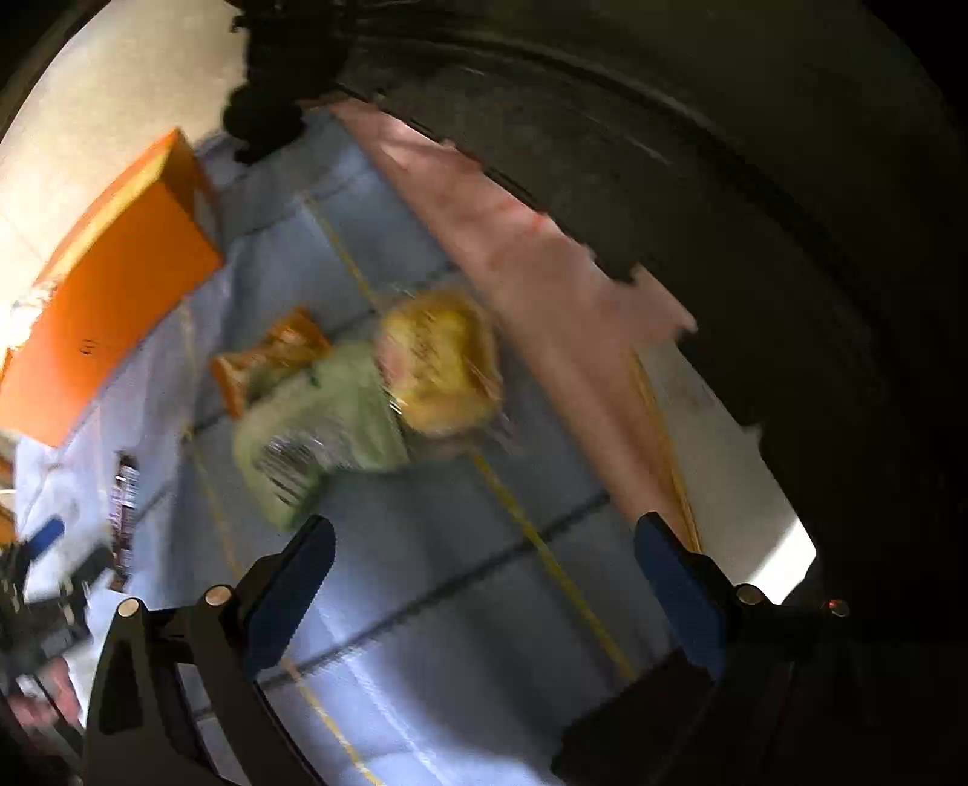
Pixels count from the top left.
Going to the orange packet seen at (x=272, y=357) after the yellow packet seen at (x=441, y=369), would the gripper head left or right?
left
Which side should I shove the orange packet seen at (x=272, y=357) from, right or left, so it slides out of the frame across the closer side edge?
right
